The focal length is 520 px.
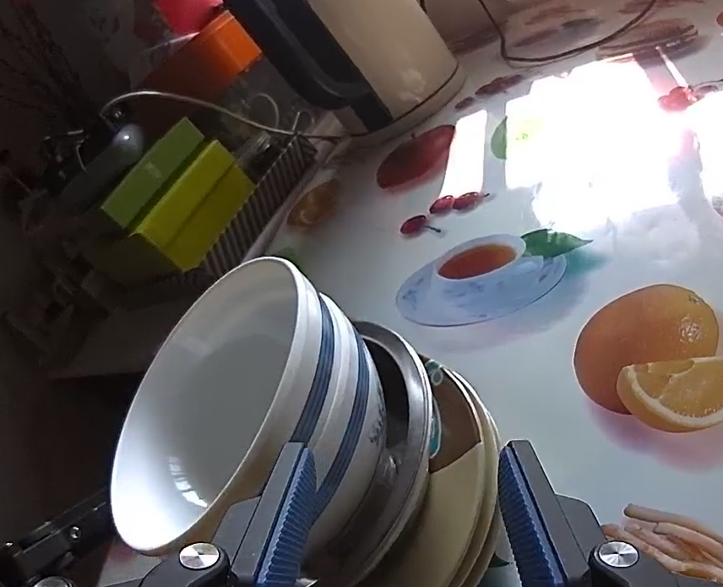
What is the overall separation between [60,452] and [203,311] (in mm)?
975

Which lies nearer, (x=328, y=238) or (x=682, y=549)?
(x=682, y=549)

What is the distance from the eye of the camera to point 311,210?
0.501 m

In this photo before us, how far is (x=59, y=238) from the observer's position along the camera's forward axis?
0.857 m

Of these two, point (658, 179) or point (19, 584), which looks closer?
point (19, 584)

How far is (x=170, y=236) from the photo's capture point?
53.3cm

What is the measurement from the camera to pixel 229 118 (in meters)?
0.629

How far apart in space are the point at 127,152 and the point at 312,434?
537mm

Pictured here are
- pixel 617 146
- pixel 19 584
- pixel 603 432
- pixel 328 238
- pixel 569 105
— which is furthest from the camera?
pixel 328 238

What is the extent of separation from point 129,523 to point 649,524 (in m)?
0.179

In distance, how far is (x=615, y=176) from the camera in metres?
0.267

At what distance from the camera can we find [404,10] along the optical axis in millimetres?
450

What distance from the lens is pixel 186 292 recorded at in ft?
1.896

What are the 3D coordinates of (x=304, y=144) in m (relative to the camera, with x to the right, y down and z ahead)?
(-0.072, -0.183, 0.619)

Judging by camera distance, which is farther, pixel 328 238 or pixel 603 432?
pixel 328 238

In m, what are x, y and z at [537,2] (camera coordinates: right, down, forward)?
(0.213, -0.371, 0.553)

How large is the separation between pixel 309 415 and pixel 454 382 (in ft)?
0.278

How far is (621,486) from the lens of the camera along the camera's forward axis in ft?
0.525

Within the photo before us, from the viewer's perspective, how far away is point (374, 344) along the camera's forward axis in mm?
198

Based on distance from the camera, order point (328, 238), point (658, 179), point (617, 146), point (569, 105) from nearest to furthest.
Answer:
point (658, 179) → point (617, 146) → point (569, 105) → point (328, 238)

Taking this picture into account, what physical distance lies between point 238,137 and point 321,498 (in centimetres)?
58.8

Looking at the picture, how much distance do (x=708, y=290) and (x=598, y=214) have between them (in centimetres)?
8.5

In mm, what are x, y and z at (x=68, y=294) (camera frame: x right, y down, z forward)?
(-547, -5, 859)
